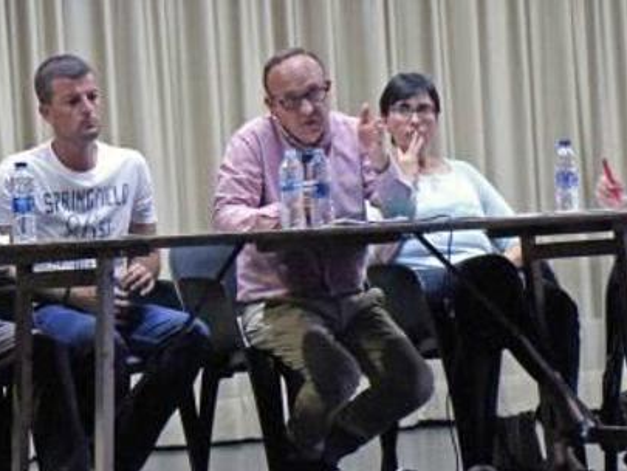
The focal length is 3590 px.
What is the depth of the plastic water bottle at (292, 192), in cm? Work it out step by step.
Opposite edges: (288, 146), (294, 229)
Real span ≈ 18.4 cm
Span in the image = √((294 - 288)² + (229 - 146)²) = 83 px
Distance = focal length × real span / span in the image = 3590 × 18.4 / 83 = 795.9 cm
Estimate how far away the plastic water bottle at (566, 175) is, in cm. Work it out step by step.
Opposite edges: (564, 138), (569, 211)
Real span ≈ 17.2 cm
Span in the image = √((569 - 564)² + (211 - 138)²) = 73 px
Distance = focal length × real span / span in the image = 3590 × 17.2 / 73 = 845.9 cm
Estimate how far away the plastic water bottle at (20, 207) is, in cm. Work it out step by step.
Opposite edges: (21, 160), (24, 243)
Real span ≈ 17.7 cm
Span in the image = √((24 - 21)² + (243 - 160)²) = 83 px
Distance = focal length × real span / span in the image = 3590 × 17.7 / 83 = 765.6 cm
